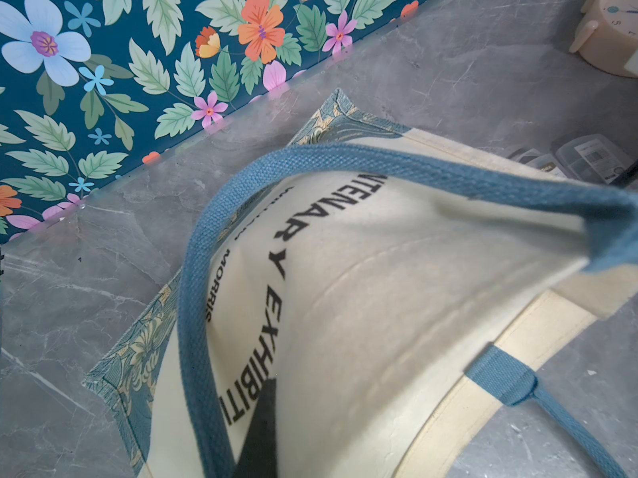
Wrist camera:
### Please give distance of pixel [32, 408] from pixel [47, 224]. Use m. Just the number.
0.278

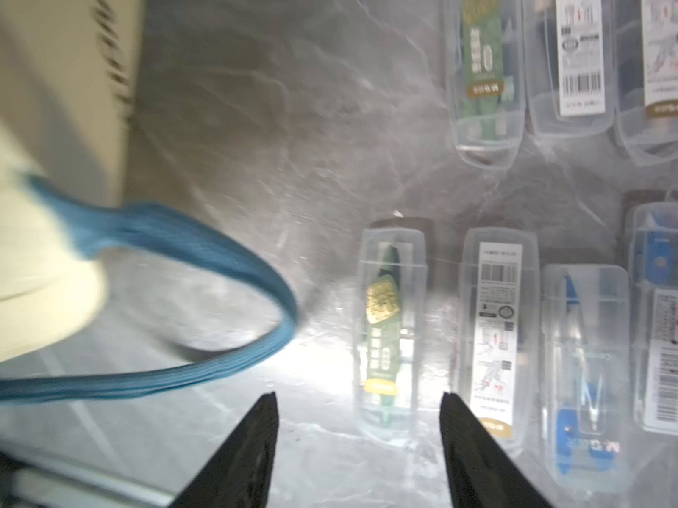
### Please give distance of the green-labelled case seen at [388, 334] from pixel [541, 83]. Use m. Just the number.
0.175

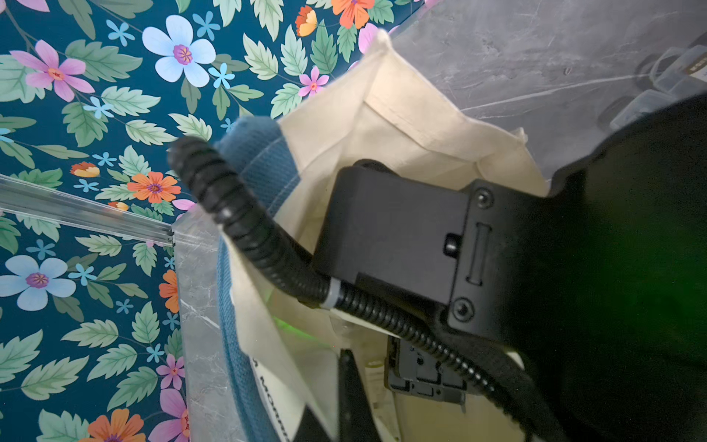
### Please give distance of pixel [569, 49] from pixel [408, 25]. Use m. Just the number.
0.237

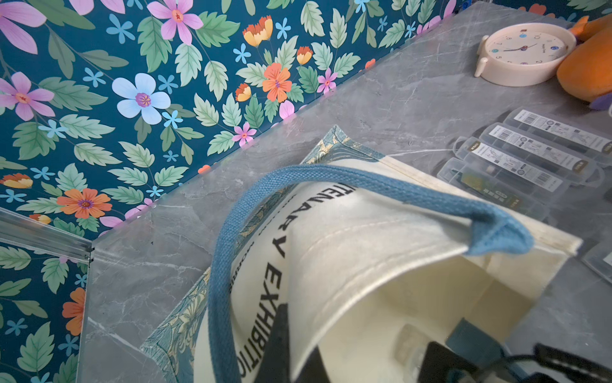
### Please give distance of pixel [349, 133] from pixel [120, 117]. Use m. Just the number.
0.448

